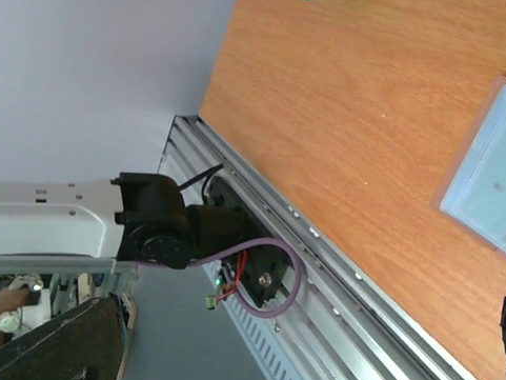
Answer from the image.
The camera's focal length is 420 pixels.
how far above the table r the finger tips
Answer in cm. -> approx. 20.4 cm
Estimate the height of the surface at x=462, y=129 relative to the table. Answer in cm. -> approx. 0.0 cm
